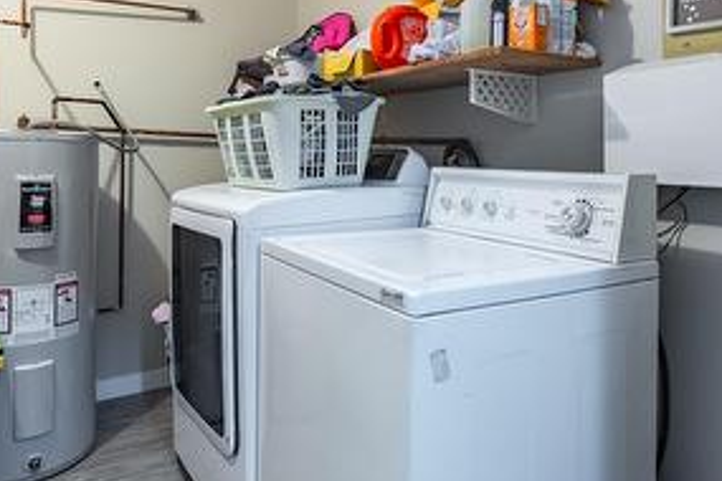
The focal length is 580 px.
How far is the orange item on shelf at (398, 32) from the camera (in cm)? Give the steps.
Opposite edges: (397, 4), (397, 67)
Actual span ≈ 22.4 cm
Span in the image = 67 - 4 = 63 px
Depth = focal length × actual span / span in the image = 580 × 22.4 / 63 = 206.2 cm
